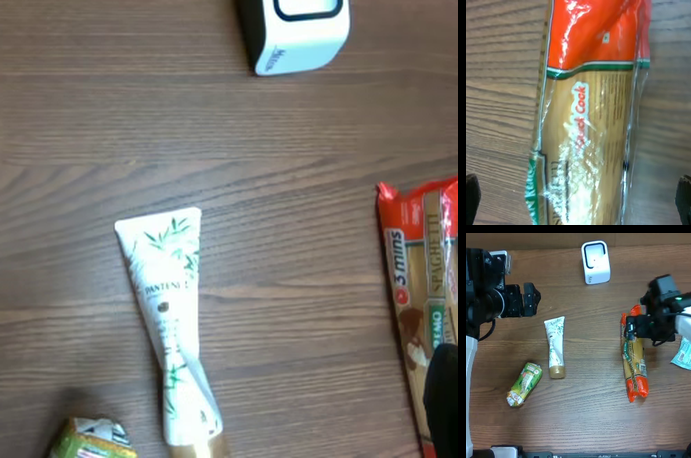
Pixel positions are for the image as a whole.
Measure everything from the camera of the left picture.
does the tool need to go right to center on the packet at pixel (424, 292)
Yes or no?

yes

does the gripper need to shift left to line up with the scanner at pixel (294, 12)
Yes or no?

no

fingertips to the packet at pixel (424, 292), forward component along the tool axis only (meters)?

about 0.269 m

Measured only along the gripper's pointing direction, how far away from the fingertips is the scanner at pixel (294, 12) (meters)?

about 0.382 m

